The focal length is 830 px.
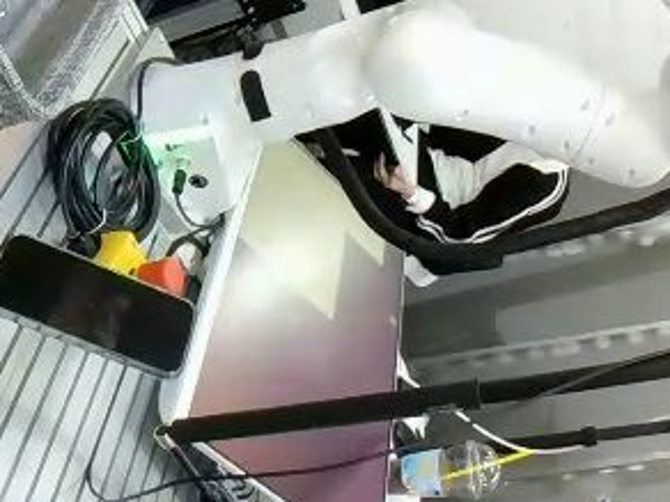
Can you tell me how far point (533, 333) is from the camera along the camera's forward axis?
345.6 centimetres

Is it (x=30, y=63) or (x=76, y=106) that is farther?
(x=76, y=106)

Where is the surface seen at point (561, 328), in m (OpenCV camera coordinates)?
(0.955, 0.312, 3.408)

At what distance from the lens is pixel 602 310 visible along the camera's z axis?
3399 mm

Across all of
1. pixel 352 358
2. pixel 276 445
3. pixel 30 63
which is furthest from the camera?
pixel 352 358

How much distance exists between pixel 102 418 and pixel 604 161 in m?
0.551

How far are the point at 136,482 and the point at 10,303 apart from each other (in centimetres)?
30.9

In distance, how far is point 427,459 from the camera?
1.367 metres

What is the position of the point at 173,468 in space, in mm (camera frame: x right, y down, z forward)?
(-176, 240, 881)

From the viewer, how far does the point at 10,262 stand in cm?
59.3

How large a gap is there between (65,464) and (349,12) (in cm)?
147.1

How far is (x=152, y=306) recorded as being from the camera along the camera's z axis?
0.638m

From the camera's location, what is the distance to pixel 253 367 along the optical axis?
93.5 cm

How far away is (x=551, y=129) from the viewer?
78.1 cm

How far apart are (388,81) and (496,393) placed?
1.125ft

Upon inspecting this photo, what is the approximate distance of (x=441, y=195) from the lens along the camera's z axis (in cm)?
258.8

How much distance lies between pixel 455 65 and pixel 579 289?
2.906 metres

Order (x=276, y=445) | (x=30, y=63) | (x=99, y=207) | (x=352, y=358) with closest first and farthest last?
1. (x=30, y=63)
2. (x=99, y=207)
3. (x=276, y=445)
4. (x=352, y=358)

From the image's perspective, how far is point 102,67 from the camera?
2.979ft

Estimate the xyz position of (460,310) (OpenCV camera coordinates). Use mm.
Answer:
(558, 258, 3667)

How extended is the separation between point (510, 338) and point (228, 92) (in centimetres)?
276.2

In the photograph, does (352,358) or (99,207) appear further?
(352,358)
